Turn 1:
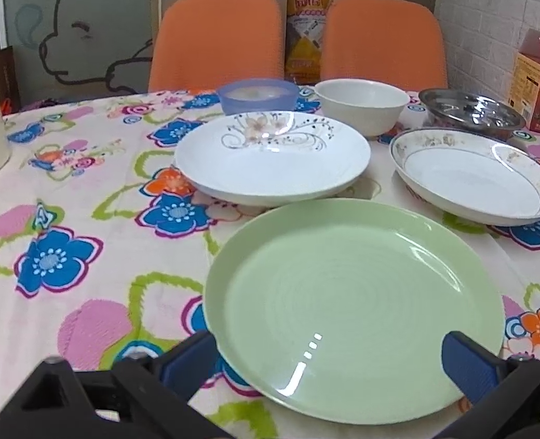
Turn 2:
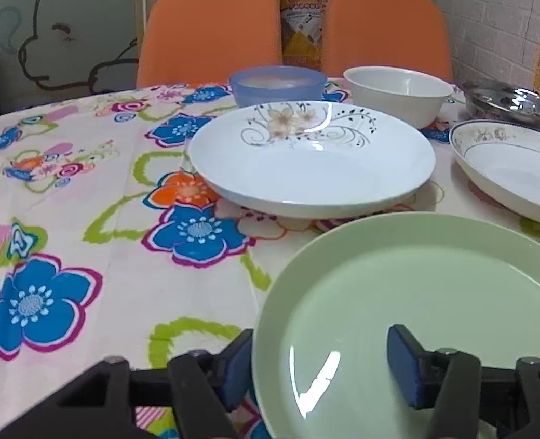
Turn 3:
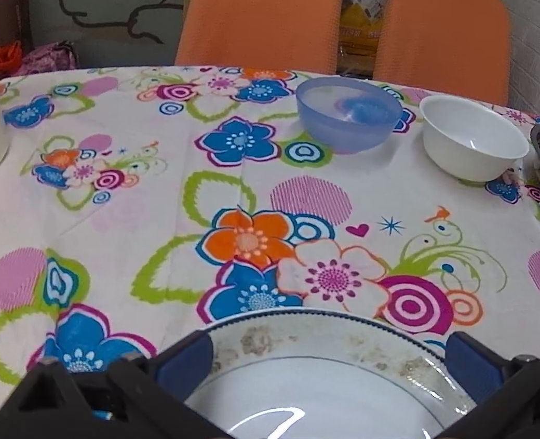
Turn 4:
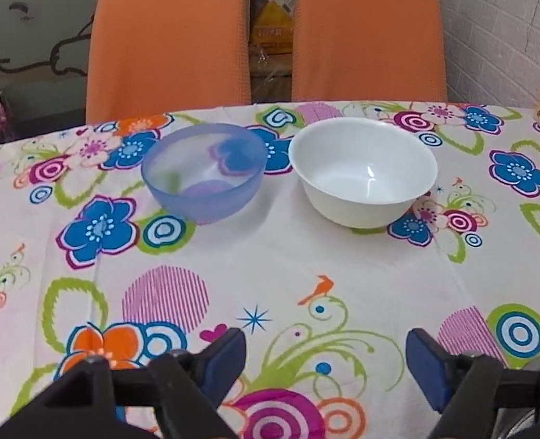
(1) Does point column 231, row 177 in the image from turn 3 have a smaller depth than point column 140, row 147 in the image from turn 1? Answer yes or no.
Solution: Yes
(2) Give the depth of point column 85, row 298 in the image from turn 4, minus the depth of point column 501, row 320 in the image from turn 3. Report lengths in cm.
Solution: 3.5 centimeters
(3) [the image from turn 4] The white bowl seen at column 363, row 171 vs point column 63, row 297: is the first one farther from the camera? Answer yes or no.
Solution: Yes
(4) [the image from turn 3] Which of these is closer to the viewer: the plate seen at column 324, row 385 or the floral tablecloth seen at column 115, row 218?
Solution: The plate
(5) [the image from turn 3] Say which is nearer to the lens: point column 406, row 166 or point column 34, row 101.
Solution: Point column 406, row 166
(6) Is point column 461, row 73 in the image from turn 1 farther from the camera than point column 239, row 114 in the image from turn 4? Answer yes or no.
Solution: Yes
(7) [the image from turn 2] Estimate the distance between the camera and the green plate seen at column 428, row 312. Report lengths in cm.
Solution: Roughly 16.6 centimeters
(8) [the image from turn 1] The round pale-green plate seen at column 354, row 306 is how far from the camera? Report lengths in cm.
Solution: Roughly 23.1 centimeters
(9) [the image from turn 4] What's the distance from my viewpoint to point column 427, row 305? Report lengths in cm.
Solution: Roughly 24.2 centimeters
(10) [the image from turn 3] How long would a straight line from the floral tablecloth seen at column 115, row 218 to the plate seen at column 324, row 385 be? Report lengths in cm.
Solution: Roughly 19.0 centimeters
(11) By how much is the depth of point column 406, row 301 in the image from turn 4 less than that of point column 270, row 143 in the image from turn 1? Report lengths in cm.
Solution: 16.5 centimeters
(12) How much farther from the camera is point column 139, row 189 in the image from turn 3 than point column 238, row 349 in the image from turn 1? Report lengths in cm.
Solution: 9.0 centimeters
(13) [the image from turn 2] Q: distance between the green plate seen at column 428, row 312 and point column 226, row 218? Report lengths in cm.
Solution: Roughly 13.9 centimeters
